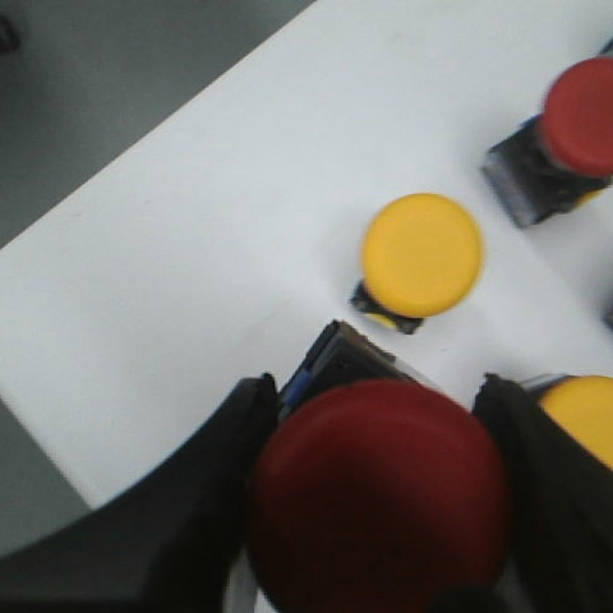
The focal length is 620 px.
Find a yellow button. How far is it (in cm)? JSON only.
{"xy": [422, 252], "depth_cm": 18.8}
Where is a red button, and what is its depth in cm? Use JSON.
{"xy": [600, 115], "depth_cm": 19.8}
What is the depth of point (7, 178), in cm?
99.7
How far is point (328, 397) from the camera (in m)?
0.101
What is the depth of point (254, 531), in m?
0.095
